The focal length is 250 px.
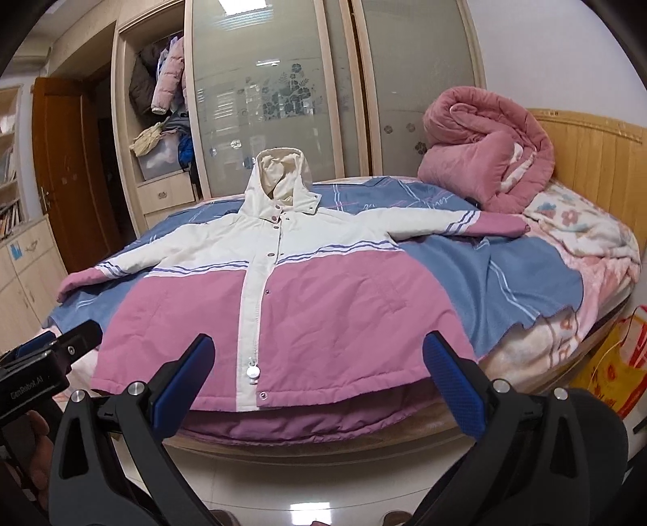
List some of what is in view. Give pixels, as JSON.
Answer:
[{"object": "wooden headboard", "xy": [599, 162]}]

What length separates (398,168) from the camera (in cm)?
133.4

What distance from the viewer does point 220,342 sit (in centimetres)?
30.5

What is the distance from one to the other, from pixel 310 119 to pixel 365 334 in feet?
4.052

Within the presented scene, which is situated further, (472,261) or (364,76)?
(364,76)

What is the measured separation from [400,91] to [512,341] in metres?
1.388

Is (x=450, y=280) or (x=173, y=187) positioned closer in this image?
(x=450, y=280)

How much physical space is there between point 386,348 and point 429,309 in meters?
0.083

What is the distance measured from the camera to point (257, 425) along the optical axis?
0.254 metres

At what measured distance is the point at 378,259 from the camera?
0.418m

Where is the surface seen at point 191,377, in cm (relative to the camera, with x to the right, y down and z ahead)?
(-5.2, 4.6, 8.3)

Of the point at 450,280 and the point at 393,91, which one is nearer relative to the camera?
the point at 450,280

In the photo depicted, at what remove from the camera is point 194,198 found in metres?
1.360

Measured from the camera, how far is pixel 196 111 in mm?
1069

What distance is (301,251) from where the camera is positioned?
1.666 ft

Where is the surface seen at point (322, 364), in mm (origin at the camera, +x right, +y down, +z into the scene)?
(2, 119, 277)

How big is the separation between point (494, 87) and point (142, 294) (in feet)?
6.260

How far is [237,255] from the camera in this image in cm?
52.7
